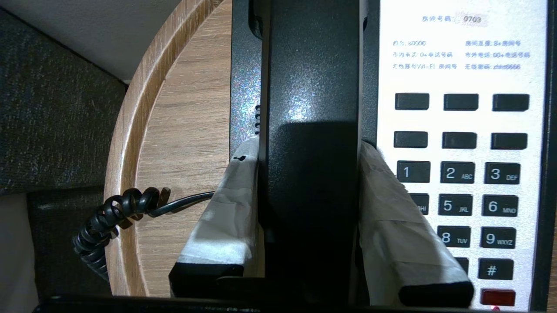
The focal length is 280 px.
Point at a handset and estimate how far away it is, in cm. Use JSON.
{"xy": [311, 130], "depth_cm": 9.1}
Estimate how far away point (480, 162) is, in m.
0.149
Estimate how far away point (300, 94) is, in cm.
9.2
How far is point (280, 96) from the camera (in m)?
0.093
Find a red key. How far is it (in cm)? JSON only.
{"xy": [497, 297], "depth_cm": 14.7}
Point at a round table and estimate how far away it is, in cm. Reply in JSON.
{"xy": [131, 143], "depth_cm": 18.3}
